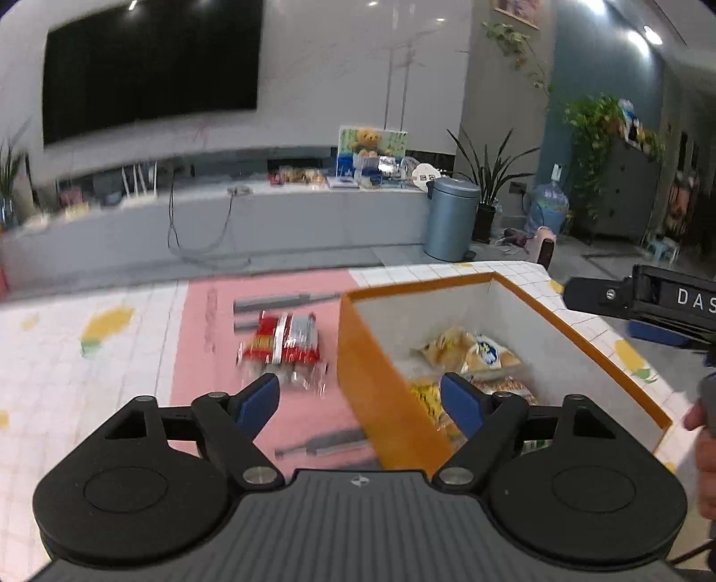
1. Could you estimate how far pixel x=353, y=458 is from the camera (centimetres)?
29.1 centimetres
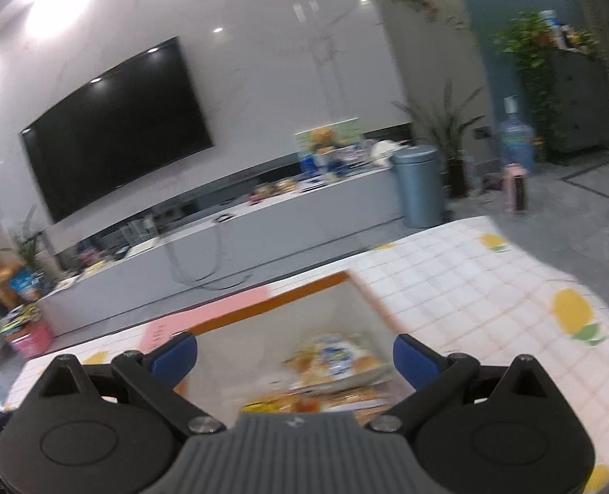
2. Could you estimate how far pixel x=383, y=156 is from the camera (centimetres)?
156.7 centimetres
